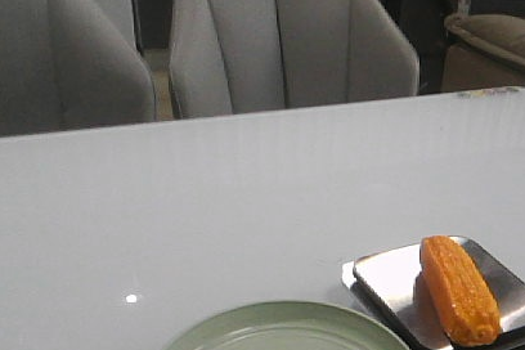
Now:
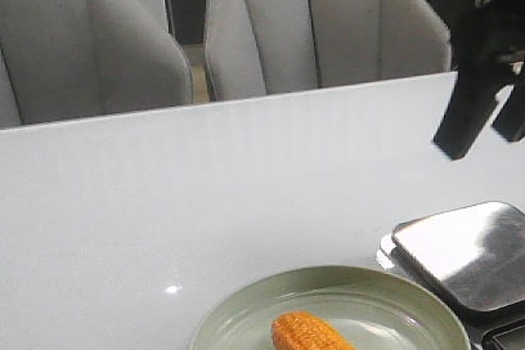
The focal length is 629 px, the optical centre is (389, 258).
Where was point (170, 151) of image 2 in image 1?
[130, 171]
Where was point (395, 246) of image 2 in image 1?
[356, 280]
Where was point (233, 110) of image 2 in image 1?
[200, 128]
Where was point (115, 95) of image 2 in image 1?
[75, 107]
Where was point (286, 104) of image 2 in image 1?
[251, 124]
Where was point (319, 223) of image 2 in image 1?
[281, 251]
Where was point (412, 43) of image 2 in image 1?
[380, 63]
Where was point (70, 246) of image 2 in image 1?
[21, 272]
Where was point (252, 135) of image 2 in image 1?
[216, 156]
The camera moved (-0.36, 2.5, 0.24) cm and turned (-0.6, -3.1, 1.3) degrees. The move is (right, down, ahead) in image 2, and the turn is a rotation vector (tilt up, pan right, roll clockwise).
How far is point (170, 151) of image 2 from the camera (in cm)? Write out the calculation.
Same point in image 1: (130, 171)
Lens distortion: small
Corrected for the turn = (130, 171) rotated by (0.6, 3.1, -1.3) degrees = (167, 172)
Disparity in y = 172 − 151 = 21 px
Pixels from centre = 172 − 258 = -86 px
Depth = (focal length × move down − pixels from centre × move ahead) / disparity = (629 × 2.5 − (-86) × 0.24) / 21 = (1572.5 − (-20.64)) / 21 = 1593.14 / 21 = 75.9 cm
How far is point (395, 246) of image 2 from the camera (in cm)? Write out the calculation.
Same point in image 1: (356, 280)
Lens distortion: small
Corrected for the turn = (356, 280) rotated by (0.6, 3.1, -1.3) degrees = (390, 274)
Disparity in y = 274 − 246 = 28 px
Pixels from centre = 274 − 258 = 16 px
Depth = (focal length × move down − pixels from centre × move ahead) / disparity = (629 × 2.5 − 16 × 0.24) / 28 = (1572.5 − 3.84) / 28 = 1568.66 / 28 = 56.0 cm
